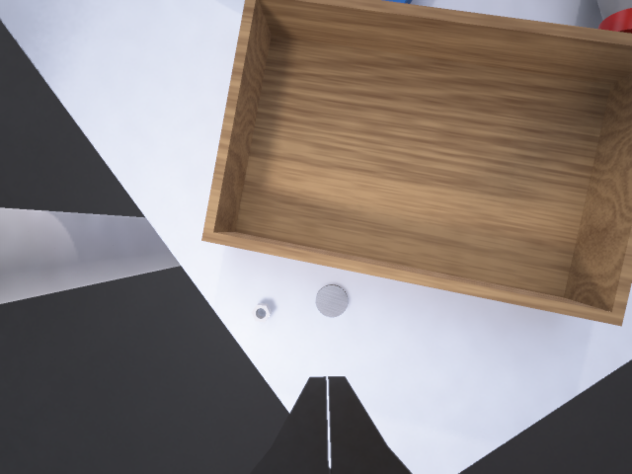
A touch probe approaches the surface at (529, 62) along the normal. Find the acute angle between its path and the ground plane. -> 0°
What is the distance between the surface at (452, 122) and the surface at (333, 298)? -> 6.2 inches
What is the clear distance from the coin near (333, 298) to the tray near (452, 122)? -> 0.7 inches
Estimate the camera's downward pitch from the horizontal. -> 85°
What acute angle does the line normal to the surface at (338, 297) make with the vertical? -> 0°
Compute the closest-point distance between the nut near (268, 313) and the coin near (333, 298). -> 1.4 inches
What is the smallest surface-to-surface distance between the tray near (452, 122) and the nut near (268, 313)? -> 1.7 inches
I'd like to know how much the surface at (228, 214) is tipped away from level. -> 90°
